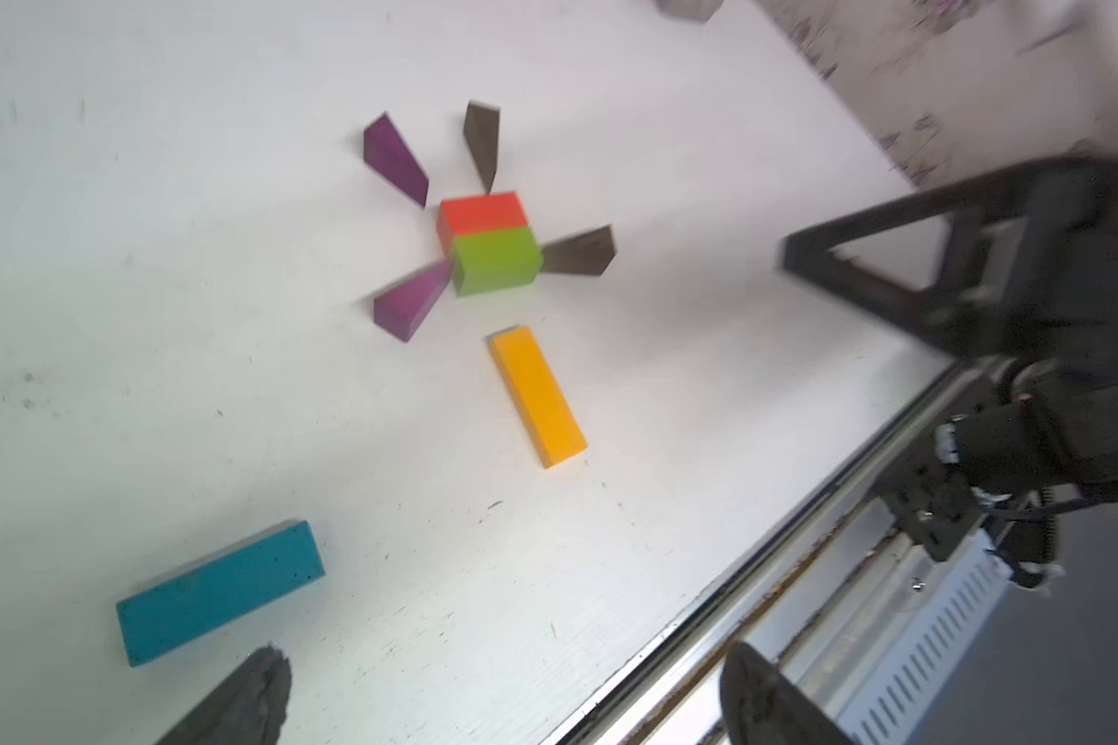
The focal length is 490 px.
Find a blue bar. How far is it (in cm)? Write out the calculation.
Location: (219, 593)
Edges: (202, 558), (232, 620)
Apparent span = sqrt((232 - 202)^2 + (620 - 558)^2) = 69 px
Real span ≈ 3.3 cm
Depth = focal length * real span / apparent span = 490 * 3.3 / 69 = 23.4 cm
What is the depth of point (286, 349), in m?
0.309
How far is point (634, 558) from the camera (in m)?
0.320
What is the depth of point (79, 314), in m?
0.284
